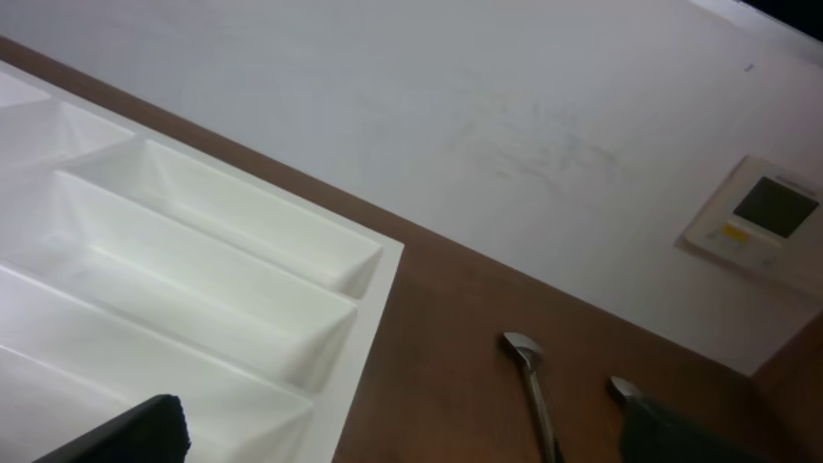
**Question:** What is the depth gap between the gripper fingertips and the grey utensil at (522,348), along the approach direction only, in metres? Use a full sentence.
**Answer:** In the gripper's forward direction, the gap from the tips to the grey utensil at (522,348) measures 0.300 m.

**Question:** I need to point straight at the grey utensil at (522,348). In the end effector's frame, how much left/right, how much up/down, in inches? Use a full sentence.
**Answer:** To line the gripper up with the grey utensil at (522,348) in its own frame, it should move 4.8 in right and 8.1 in down.

